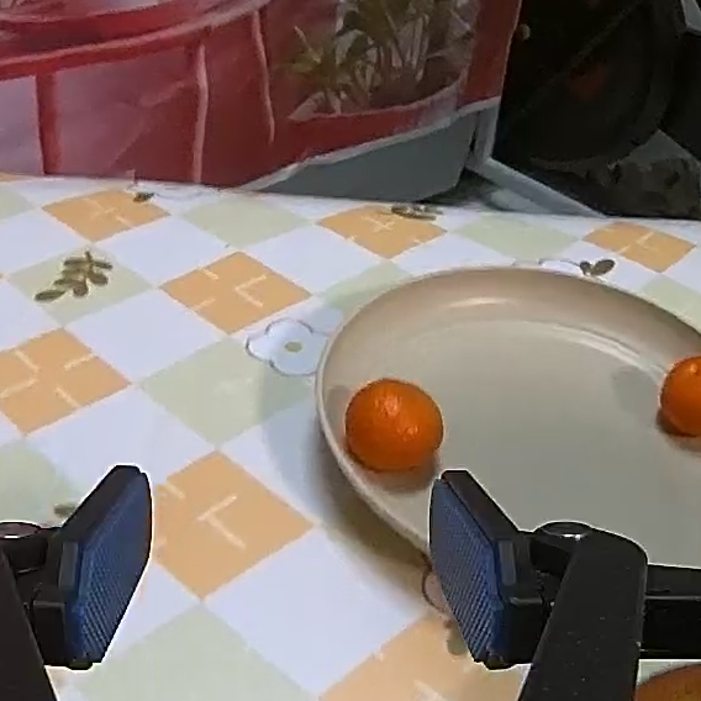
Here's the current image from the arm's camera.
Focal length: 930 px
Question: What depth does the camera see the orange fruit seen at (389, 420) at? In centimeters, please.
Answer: approximately 33.9 centimeters

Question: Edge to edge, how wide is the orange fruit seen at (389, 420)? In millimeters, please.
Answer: approximately 37 millimeters

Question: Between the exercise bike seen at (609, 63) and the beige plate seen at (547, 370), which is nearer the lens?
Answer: the beige plate

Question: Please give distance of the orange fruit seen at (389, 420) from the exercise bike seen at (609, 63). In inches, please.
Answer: approximately 47.4 inches

